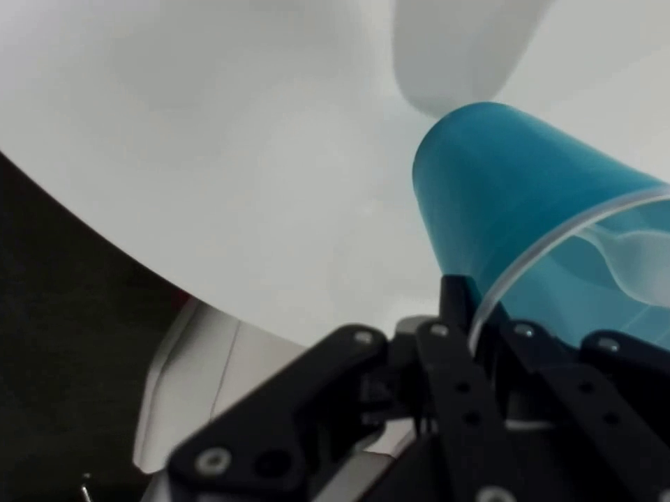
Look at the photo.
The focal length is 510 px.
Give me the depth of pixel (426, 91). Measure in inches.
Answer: 10.9 inches.
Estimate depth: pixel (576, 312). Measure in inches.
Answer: 7.9 inches.
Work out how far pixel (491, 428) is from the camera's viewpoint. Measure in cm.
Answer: 8.4 centimetres.
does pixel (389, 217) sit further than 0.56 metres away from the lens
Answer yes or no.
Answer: No.
